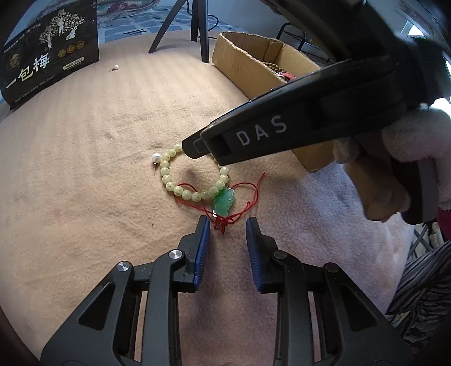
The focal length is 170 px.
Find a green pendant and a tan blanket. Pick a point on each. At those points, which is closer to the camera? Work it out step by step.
Green pendant: at (224, 198), depth ≈ 13.9 cm
Tan blanket: at (83, 201), depth ≈ 10.7 cm
Comparison: 10.7 < 13.9
Answer: tan blanket
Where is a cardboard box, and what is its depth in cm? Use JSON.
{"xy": [240, 55], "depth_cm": 17.8}
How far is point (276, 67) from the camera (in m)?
0.28
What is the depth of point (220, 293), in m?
0.10
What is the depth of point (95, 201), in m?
0.11
